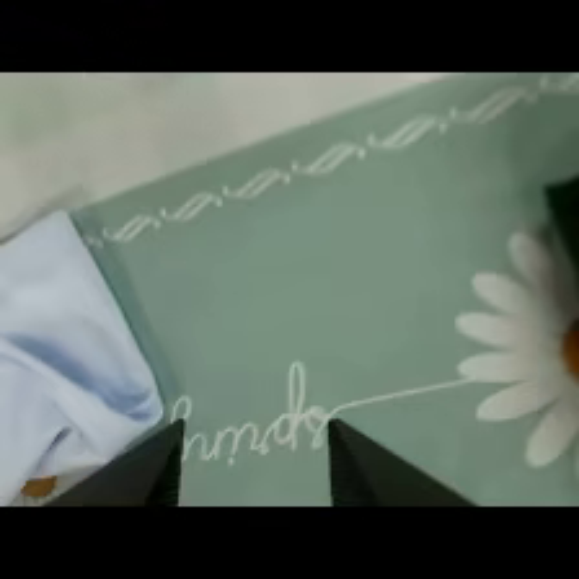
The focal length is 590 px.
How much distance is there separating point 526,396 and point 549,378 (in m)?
0.013

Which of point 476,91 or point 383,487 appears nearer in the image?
point 383,487

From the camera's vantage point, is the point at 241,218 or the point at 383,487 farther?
the point at 241,218

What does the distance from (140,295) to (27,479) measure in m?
0.134

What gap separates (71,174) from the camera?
0.320 metres

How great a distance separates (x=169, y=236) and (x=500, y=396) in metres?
0.179

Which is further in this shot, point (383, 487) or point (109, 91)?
point (109, 91)

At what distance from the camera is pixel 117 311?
0.326m

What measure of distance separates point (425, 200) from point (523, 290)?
0.058 meters

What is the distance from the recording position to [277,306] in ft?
0.976

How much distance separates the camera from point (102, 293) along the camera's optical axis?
326 mm

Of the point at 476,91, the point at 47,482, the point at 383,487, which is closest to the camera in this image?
the point at 383,487

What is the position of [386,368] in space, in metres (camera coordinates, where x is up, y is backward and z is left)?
(-0.022, -0.285, -0.065)

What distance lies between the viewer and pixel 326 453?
304mm

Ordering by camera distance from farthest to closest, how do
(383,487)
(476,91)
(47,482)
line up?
1. (47,482)
2. (476,91)
3. (383,487)

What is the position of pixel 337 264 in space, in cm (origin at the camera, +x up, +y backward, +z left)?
(2.7, -28.4, -4.1)

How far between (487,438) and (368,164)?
0.139 m

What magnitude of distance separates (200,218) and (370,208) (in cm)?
8.6

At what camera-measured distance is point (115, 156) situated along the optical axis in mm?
310

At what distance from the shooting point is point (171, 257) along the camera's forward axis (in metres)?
0.311

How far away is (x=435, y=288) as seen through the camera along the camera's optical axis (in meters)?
0.271

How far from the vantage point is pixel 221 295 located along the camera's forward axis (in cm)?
30.6

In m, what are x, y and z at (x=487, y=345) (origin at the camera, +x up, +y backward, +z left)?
(-0.011, -0.268, -0.106)
